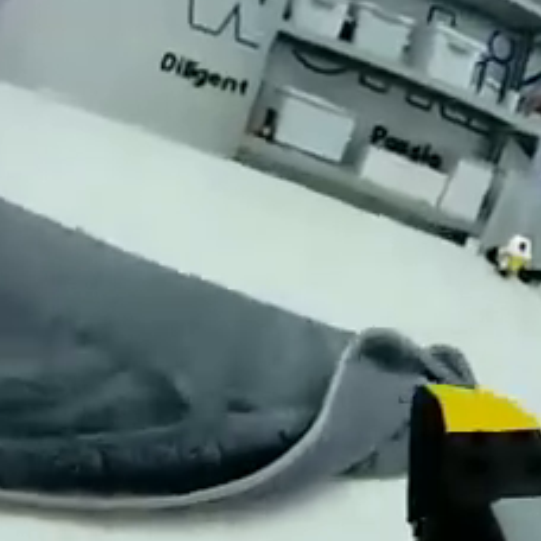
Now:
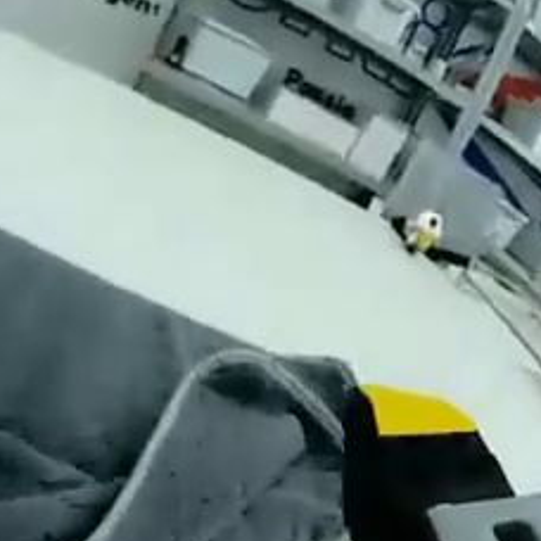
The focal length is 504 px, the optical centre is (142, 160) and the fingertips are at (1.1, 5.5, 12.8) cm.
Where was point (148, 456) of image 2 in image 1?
[331, 395]
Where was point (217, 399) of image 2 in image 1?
[369, 362]
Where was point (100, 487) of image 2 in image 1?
[301, 412]
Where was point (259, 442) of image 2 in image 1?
[401, 391]
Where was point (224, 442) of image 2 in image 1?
[377, 387]
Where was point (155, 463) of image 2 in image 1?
[336, 400]
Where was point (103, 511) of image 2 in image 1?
[305, 427]
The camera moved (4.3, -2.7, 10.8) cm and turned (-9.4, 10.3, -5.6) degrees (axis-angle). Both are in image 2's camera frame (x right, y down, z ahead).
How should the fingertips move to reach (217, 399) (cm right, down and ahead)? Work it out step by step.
In image 1: (369, 362)
Lens distortion: too large to triangulate
Estimated depth ≈ 23.6 cm
Right of the camera ≈ 3.8 cm
Down from the camera ≈ 12.3 cm
Offset = (right, down, depth) − fingertips = (3.8, 12.3, 23.6) − (1.1, 5.5, 12.8) = (2.7, 6.8, 10.8) cm
Between the fingers? no
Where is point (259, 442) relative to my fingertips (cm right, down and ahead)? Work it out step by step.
In image 1: (401, 391)
Lens distortion: too large to triangulate
Estimated depth ≈ 22.5 cm
Right of the camera ≈ 6.0 cm
Down from the camera ≈ 14.5 cm
Offset = (right, down, depth) − fingertips = (6.0, 14.5, 22.5) − (1.1, 5.5, 12.8) = (4.9, 9.0, 9.7) cm
Between the fingers? no
